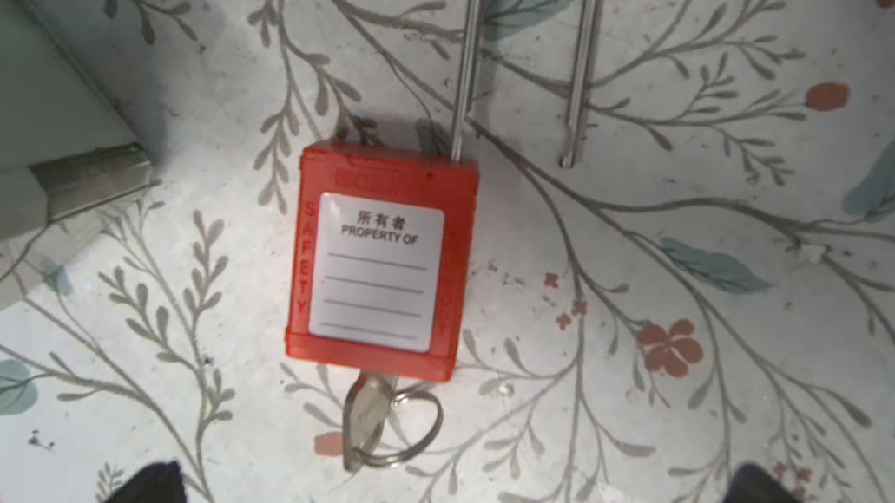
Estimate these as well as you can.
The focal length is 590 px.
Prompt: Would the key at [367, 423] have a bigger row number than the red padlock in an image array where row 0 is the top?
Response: yes

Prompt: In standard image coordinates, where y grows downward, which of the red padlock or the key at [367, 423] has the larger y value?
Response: the key

